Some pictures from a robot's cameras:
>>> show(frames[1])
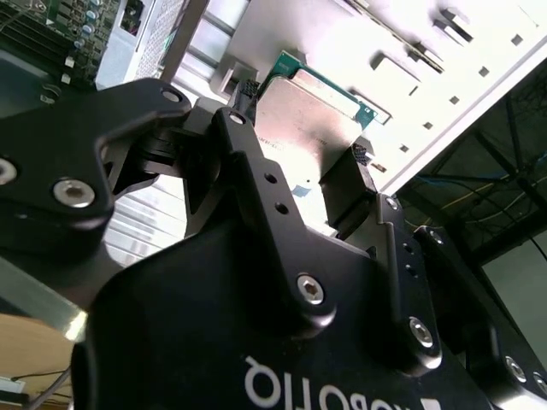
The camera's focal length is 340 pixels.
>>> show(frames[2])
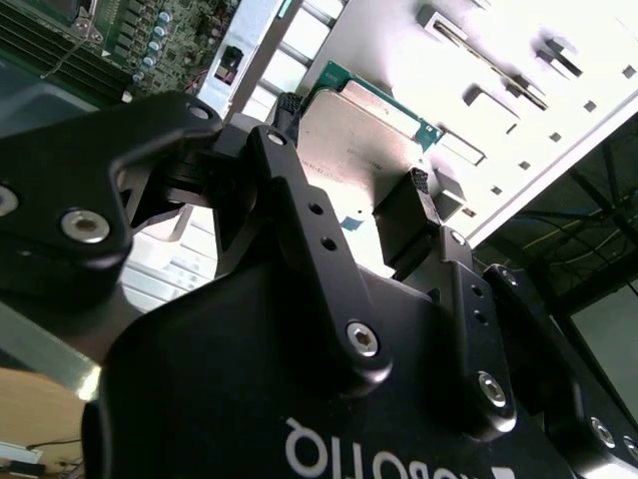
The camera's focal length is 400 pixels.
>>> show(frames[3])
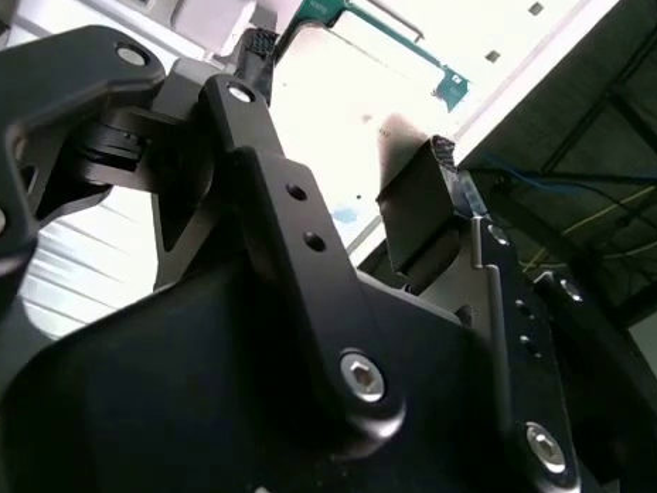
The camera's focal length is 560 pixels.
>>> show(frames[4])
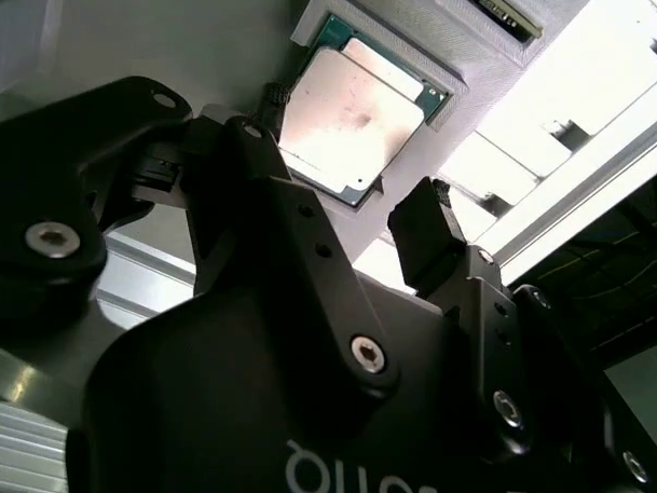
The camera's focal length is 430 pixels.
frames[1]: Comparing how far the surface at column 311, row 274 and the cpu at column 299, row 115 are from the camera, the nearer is the surface at column 311, row 274.
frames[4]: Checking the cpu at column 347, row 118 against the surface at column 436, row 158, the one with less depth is the cpu at column 347, row 118.
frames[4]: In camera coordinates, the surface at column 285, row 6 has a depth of 0.133m.
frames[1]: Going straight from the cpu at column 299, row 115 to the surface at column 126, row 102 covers 0.078m.
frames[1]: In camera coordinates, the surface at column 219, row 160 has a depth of 0.105m.
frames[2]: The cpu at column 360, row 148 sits 0.150m from the camera.
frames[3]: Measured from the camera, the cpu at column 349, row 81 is 0.145m away.
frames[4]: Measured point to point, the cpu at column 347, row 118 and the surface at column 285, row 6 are 0.041m apart.
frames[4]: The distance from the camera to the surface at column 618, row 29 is 0.145m.
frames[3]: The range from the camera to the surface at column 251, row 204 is 0.088m.
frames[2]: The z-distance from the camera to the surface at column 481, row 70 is 0.366m.
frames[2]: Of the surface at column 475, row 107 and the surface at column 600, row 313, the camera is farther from the surface at column 600, row 313.
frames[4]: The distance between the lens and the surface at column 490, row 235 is 0.205m.
